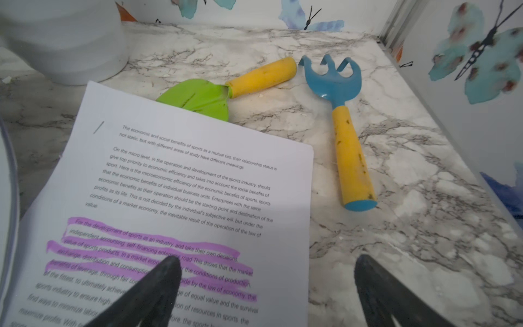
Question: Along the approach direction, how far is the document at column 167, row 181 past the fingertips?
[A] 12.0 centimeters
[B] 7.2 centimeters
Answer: [B] 7.2 centimeters

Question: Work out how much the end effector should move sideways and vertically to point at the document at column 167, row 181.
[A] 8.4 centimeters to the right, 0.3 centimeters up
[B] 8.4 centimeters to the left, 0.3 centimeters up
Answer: [B] 8.4 centimeters to the left, 0.3 centimeters up

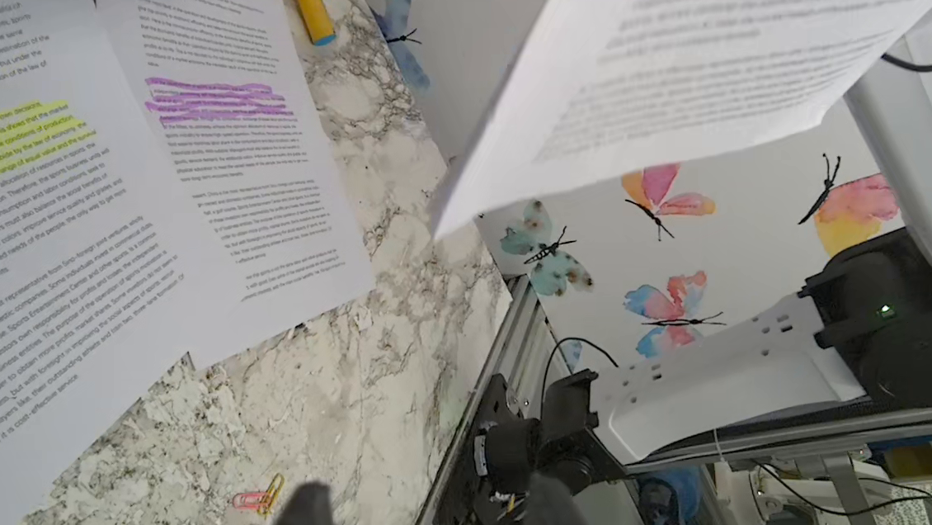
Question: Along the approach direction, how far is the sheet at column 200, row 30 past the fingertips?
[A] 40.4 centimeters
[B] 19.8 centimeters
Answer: [A] 40.4 centimeters

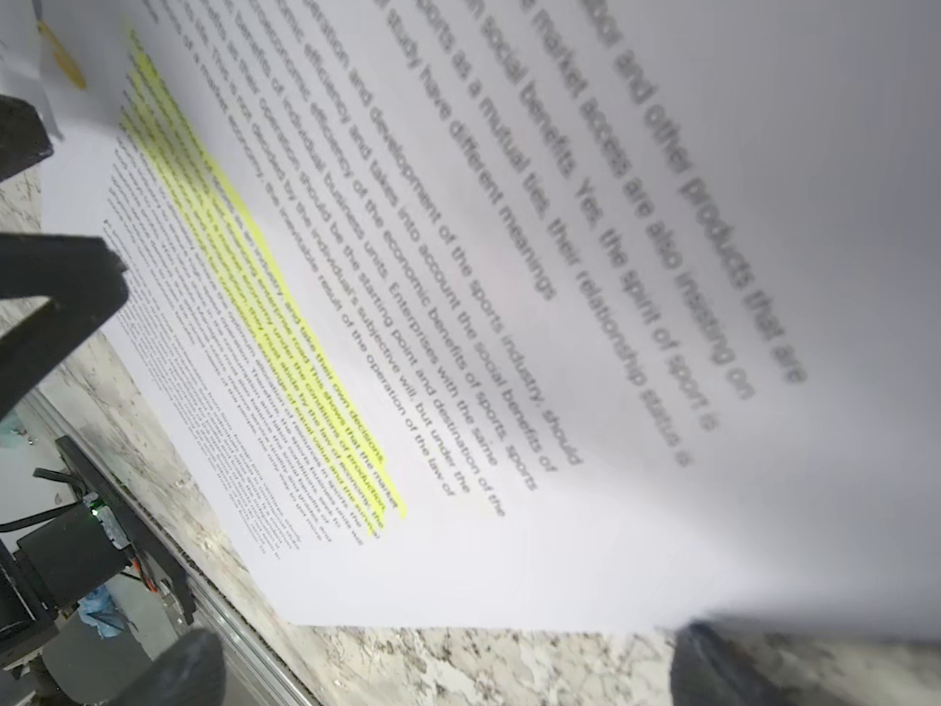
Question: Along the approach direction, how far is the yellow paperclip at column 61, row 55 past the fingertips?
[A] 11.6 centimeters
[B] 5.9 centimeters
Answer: [A] 11.6 centimeters

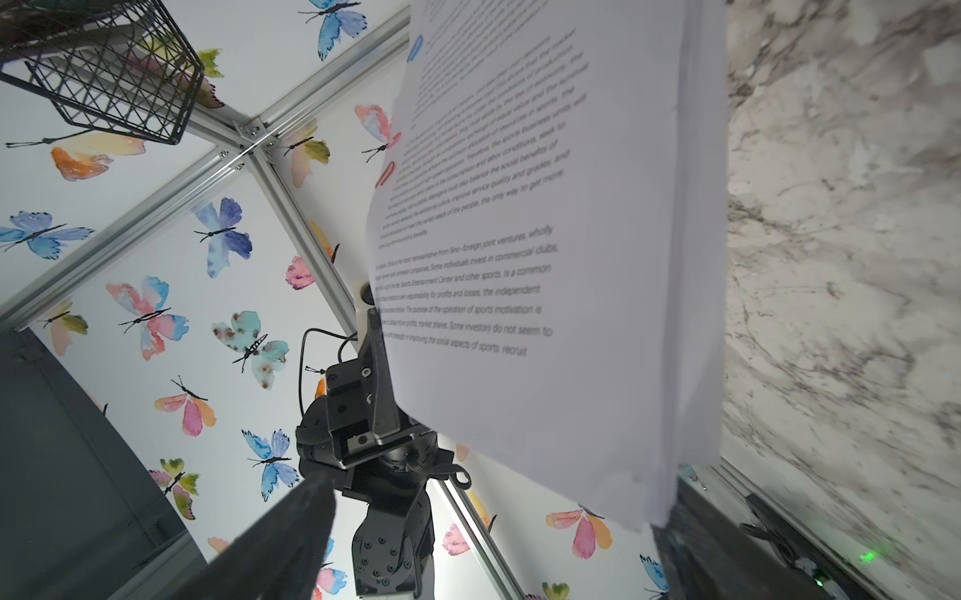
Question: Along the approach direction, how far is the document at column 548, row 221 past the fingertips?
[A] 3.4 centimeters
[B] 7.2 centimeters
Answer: [A] 3.4 centimeters

